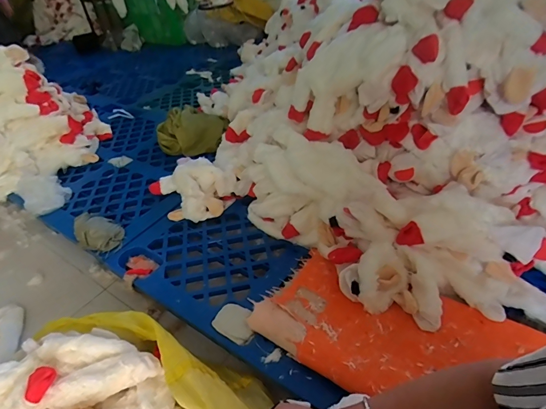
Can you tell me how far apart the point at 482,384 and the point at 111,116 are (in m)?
2.62

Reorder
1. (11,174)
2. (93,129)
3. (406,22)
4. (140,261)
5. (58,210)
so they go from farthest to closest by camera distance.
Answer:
(93,129) > (11,174) > (58,210) > (140,261) > (406,22)

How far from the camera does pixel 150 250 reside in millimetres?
1317

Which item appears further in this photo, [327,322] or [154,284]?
[154,284]

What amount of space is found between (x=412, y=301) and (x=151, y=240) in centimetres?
96.6

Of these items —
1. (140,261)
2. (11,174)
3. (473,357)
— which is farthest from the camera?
(11,174)

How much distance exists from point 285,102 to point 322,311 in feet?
3.02

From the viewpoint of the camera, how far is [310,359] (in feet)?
2.84

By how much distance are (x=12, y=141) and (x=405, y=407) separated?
2131mm

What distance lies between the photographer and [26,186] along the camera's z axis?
1.55 metres

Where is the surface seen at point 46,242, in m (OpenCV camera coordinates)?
(-1.103, 0.185, 1.671)

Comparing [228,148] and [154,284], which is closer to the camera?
[154,284]

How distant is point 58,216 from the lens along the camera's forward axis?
5.211 feet

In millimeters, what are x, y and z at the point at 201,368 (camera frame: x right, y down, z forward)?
(-182, 415, 866)

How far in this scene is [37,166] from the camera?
1.82 meters

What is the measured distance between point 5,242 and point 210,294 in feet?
4.03

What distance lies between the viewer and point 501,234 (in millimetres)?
909

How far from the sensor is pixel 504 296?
37.27 inches

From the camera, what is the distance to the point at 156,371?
878mm

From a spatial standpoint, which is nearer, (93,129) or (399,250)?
(399,250)

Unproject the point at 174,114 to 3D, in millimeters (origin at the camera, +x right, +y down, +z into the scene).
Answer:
(-558, -510, 1948)

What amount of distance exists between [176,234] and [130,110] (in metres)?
1.59

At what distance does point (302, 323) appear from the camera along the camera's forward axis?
0.94m
